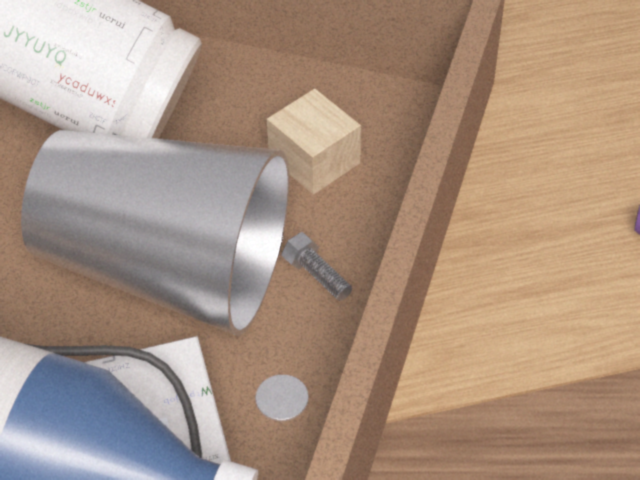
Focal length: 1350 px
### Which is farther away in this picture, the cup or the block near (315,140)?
The block.

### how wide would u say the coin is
Approx. 2.4 centimeters.

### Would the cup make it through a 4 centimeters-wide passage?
No.

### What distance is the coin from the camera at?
Approx. 62.8 centimeters.

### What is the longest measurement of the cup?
Approx. 12.9 centimeters.

